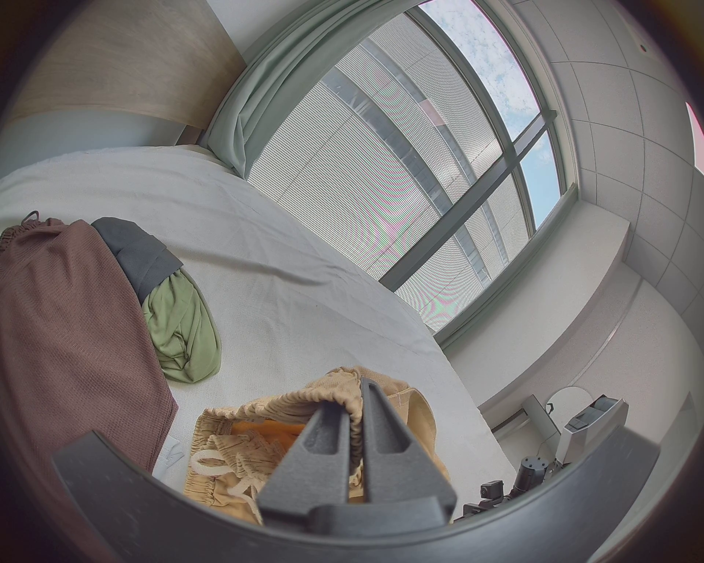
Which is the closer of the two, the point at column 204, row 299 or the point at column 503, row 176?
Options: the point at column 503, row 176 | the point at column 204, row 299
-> the point at column 204, row 299
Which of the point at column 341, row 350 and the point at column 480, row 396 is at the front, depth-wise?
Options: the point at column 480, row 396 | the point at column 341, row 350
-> the point at column 341, row 350
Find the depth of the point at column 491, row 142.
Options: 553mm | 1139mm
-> 1139mm
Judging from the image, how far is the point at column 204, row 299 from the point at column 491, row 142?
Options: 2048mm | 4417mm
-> 2048mm
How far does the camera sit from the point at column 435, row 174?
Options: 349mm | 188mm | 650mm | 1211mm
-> 1211mm
